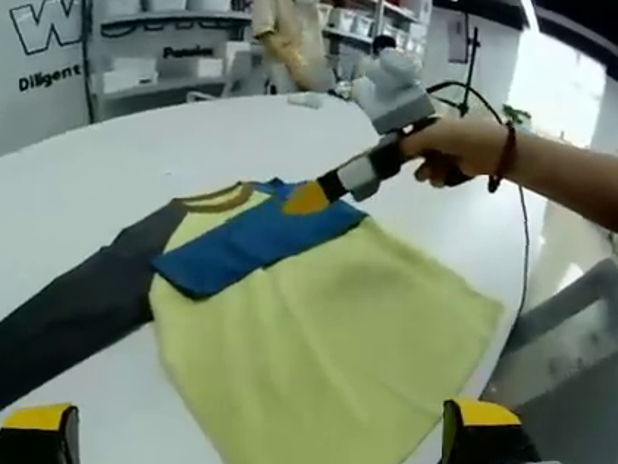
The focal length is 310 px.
Depth of the point at <125, 247> from the viewer?
[a] 158 mm [b] 341 mm
Answer:
b
How far is the point at <49, 93> from where the picture was taken?
[a] 2600 mm [b] 1605 mm
Answer:
b
Which has more distance from the camera: the point at <482, 316> or the point at <245, 129>?
[a] the point at <245, 129> [b] the point at <482, 316>
Answer:
a
Estimate how far from the lens the point at <364, 430> is.
[a] 132 mm [b] 212 mm [c] 339 mm
Answer:
b
Estimate how far from the lens the point at <272, 127> is.
[a] 179 mm [b] 848 mm [c] 389 mm [d] 82 mm
Answer:
b
Measure how far the point at <461, 235> and the point at <364, 430> are from each other.
[a] 671 mm [b] 138 mm [c] 234 mm [d] 396 mm
Answer:
d
Check whether the distance from the camera to the point at <461, 235> is below 300 mm.
[a] Yes [b] No
Answer:
b
